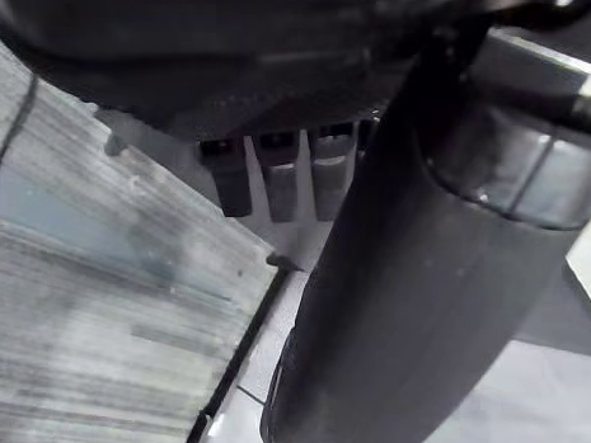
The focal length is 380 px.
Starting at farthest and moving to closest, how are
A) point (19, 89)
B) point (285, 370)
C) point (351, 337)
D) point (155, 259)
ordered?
point (155, 259) > point (19, 89) > point (285, 370) > point (351, 337)

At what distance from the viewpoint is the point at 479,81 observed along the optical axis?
48 mm

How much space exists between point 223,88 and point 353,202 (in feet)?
0.09

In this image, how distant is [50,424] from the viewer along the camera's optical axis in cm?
65.3

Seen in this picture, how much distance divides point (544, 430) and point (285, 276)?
606mm

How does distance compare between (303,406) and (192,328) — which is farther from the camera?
(192,328)

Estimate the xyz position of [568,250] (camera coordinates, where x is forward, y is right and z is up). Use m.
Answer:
(0.058, 0.043, -0.005)

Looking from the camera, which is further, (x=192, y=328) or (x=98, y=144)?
(x=192, y=328)

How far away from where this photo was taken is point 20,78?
0.62m

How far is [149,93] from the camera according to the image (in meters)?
0.06

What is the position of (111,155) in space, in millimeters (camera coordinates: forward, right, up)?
(692, -317, 113)

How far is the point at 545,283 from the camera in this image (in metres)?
0.06

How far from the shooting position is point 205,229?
0.80 metres

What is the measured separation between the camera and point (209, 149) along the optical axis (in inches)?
5.10

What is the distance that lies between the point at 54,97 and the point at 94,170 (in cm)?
12.4

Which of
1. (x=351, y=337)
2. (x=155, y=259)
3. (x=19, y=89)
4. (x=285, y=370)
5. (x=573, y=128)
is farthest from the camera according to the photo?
(x=155, y=259)

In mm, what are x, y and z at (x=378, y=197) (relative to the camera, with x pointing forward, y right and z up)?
(61, 13, 4)

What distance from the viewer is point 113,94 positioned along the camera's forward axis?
0.07m

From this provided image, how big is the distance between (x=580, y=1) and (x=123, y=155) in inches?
29.30

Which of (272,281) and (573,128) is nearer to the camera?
(573,128)

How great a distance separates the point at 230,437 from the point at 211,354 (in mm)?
167

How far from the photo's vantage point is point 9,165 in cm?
61.4

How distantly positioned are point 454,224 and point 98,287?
0.74m
